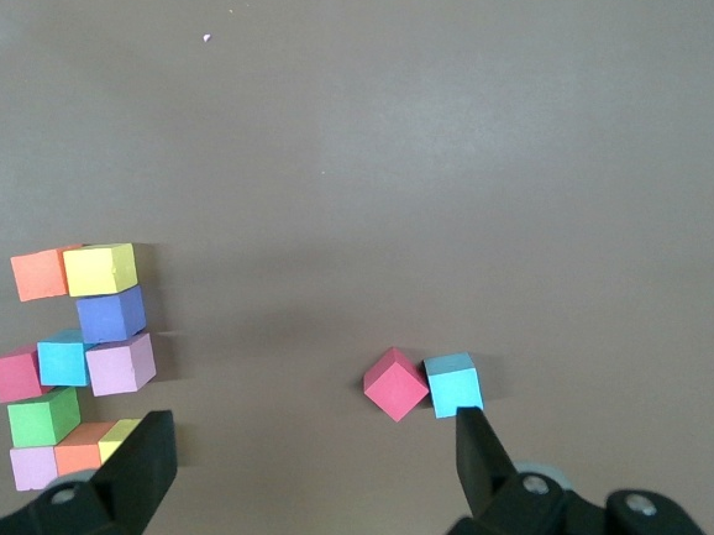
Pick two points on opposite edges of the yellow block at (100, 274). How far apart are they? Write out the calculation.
True size ≈ 6.2 cm
Edge pixels: (97, 245), (103, 294)
Size in the image = √((103 - 97)² + (294 - 245)²) = 49 px
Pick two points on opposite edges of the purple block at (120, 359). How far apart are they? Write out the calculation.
True size ≈ 6.7 cm
Edge pixels: (117, 342), (126, 392)
Size in the image = √((126 - 117)² + (392 - 342)²) = 51 px
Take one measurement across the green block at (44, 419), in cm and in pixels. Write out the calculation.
True size ≈ 6.4 cm
Edge pixels: (41, 397), (49, 444)
Size in the image = √((49 - 41)² + (444 - 397)²) = 48 px
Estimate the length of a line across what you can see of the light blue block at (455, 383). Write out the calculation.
True size ≈ 6.1 cm
Edge pixels: (431, 389), (478, 379)
Size in the image = √((478 - 431)² + (389 - 379)²) = 48 px
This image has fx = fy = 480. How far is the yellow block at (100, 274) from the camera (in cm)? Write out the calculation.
Distance = focal length · true size / size in the image = 480 · 6.2 / 49 = 60.7 cm
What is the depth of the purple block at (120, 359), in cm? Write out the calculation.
Distance = focal length · true size / size in the image = 480 · 6.7 / 51 = 63.1 cm
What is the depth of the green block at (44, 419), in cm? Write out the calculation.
Distance = focal length · true size / size in the image = 480 · 6.4 / 48 = 64.0 cm
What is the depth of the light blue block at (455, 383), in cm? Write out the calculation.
Distance = focal length · true size / size in the image = 480 · 6.1 / 48 = 61.0 cm
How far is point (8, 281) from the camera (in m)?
0.67
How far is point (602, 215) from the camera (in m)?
0.63
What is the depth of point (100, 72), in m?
0.63
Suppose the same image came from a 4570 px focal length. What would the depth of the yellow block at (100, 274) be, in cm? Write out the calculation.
Distance = focal length · true size / size in the image = 4570 · 6.2 / 49 = 578.2 cm
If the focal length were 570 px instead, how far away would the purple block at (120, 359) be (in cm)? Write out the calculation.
Distance = focal length · true size / size in the image = 570 · 6.7 / 51 = 74.9 cm
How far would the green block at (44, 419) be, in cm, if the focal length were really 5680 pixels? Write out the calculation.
Distance = focal length · true size / size in the image = 5680 · 6.4 / 48 = 757.3 cm
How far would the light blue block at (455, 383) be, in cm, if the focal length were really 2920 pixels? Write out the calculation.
Distance = focal length · true size / size in the image = 2920 · 6.1 / 48 = 371.1 cm
